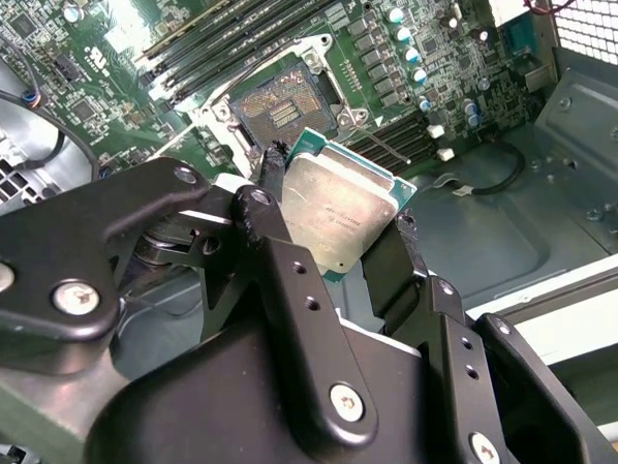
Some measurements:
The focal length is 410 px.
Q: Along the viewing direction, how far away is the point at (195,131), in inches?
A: 11.5
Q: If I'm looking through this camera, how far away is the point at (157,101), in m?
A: 0.280
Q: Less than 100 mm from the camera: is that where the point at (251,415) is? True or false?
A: True
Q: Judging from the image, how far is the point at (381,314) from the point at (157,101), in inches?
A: 9.0
